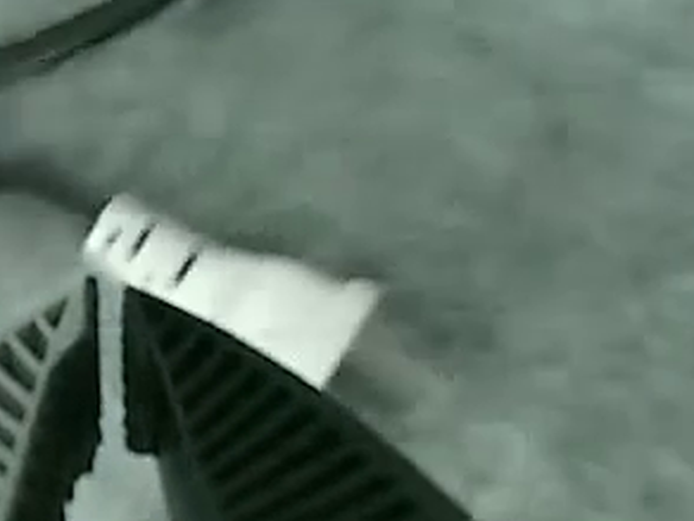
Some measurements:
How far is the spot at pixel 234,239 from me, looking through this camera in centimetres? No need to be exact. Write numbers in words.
fifteen centimetres
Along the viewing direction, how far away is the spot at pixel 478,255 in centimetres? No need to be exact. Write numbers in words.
fifteen centimetres
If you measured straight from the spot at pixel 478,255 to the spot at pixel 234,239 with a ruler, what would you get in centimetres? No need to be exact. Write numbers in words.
three centimetres
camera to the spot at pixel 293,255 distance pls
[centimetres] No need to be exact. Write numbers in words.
fifteen centimetres
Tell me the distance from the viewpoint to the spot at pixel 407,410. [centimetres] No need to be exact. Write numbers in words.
fifteen centimetres
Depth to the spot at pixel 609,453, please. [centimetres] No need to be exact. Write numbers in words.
fifteen centimetres
